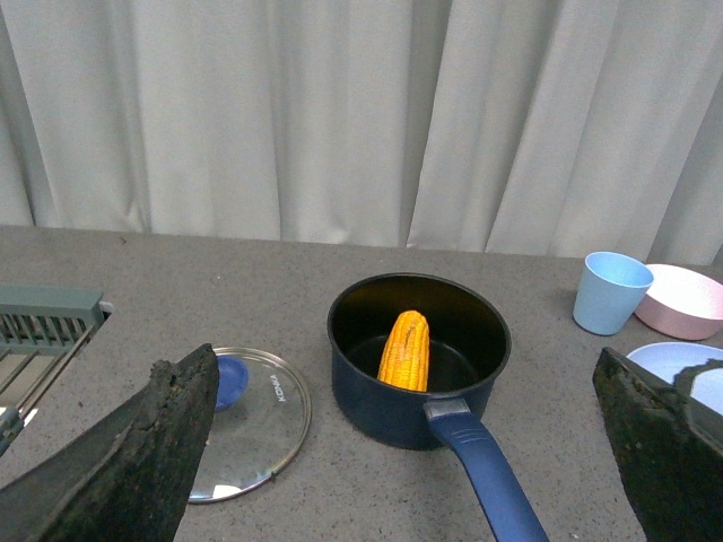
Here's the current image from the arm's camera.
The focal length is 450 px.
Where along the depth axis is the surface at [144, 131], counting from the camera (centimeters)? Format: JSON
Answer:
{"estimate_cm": 62.0}
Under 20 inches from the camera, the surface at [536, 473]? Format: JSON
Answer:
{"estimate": true}
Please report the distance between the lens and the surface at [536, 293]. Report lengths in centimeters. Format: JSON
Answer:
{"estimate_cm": 63.4}
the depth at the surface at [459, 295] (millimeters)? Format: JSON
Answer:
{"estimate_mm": 476}
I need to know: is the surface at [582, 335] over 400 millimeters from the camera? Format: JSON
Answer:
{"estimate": true}
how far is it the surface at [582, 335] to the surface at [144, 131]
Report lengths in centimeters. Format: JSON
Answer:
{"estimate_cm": 64.3}
